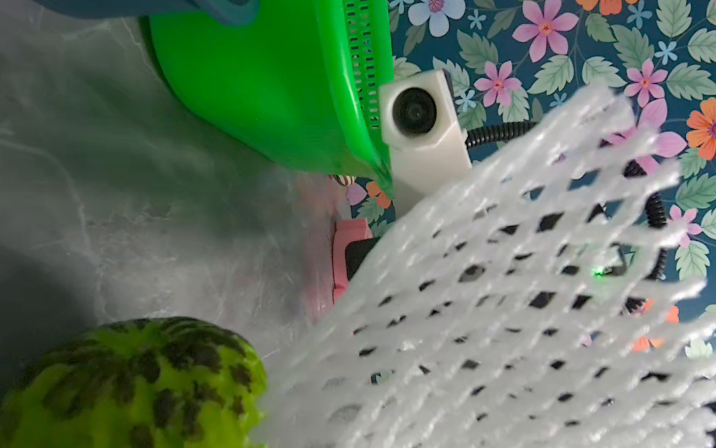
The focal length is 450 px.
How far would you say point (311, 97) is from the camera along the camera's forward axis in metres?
0.213

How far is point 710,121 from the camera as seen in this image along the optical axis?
681mm

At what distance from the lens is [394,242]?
0.114m

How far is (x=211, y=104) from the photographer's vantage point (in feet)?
0.769

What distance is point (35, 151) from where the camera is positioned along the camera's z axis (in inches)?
6.04

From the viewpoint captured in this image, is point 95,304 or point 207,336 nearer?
point 207,336

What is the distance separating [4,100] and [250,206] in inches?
7.00

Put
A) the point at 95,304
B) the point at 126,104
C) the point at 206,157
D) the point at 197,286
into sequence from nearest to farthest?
the point at 95,304
the point at 126,104
the point at 197,286
the point at 206,157

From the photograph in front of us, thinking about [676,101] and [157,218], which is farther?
[676,101]

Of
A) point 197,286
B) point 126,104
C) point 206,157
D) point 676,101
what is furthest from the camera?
point 676,101

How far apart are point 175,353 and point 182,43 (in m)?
0.147

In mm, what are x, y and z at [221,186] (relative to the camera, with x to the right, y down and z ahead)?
(-81, -19, 279)

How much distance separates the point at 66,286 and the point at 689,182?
82.7 centimetres

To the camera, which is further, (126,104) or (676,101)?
(676,101)

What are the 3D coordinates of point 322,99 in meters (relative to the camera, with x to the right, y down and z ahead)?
(-0.015, -0.052, 0.211)

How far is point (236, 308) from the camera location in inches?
10.94

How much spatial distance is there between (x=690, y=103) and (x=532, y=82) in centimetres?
24.4

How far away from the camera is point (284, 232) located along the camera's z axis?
0.383 m

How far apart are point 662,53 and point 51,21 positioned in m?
0.804

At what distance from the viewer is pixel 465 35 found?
752 mm

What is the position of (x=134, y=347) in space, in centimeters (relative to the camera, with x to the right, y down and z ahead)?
(-6.1, 3.2, 12.6)

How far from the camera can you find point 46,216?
0.154 m

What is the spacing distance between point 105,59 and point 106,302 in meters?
0.091
